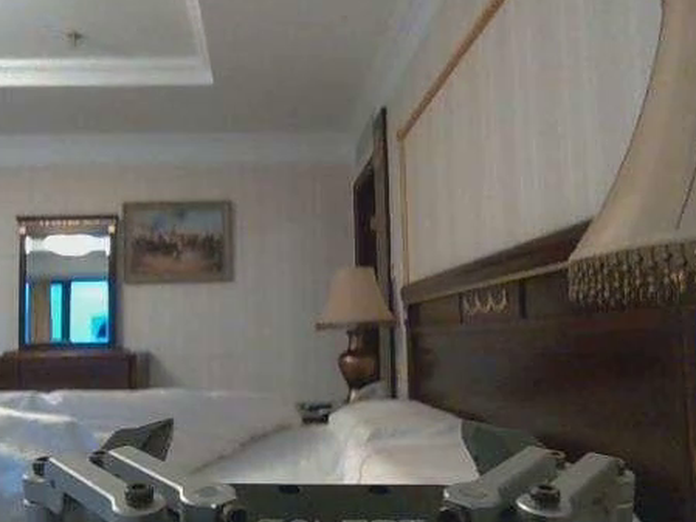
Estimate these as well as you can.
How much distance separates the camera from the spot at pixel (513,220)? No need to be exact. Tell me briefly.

Roughly 178 cm.

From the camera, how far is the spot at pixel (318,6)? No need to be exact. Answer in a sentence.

I'd say 293 cm.

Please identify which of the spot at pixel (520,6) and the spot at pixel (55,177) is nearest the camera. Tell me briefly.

The spot at pixel (520,6).

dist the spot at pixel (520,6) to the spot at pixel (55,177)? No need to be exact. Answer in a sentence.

That's roughly 371 cm.

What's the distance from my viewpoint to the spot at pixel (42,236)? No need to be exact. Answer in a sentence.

I'd say 425 cm.

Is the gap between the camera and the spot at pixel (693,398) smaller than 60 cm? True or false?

False

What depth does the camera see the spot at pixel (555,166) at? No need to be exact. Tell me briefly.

Estimated at 153 cm.

